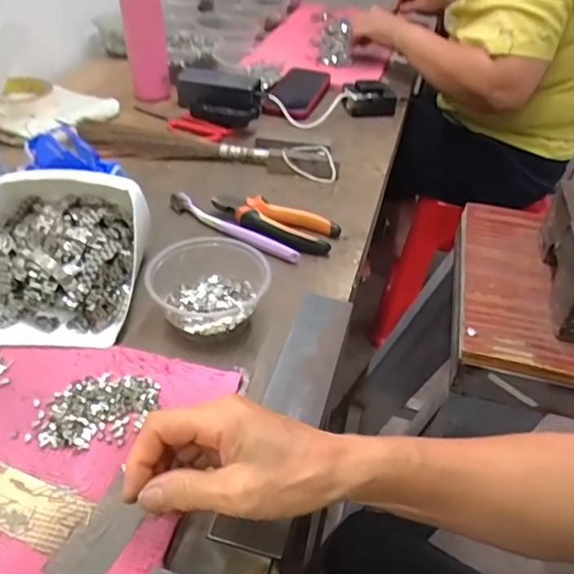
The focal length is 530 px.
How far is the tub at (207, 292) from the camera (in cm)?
48.4
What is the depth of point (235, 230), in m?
0.585
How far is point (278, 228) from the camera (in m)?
0.583
